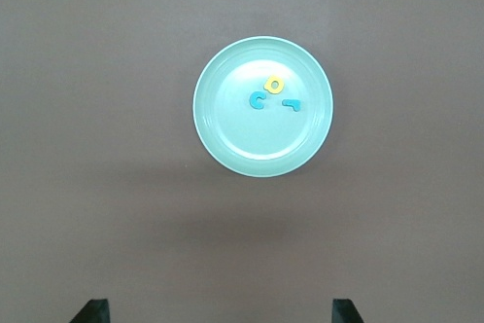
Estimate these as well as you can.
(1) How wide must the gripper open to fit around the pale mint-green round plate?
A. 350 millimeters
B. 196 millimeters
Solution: B. 196 millimeters
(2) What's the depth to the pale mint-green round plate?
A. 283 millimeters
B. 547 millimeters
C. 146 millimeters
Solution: B. 547 millimeters
